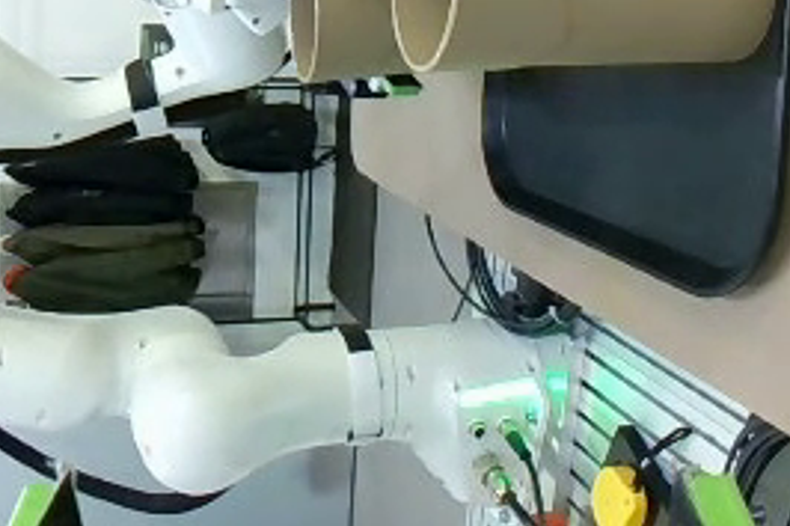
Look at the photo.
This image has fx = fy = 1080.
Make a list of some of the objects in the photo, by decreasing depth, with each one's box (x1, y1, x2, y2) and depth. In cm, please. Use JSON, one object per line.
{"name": "dark hanging jacket", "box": [9, 187, 193, 229], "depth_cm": 392.4}
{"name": "dark hanging jacket", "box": [0, 217, 205, 264], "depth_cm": 391.2}

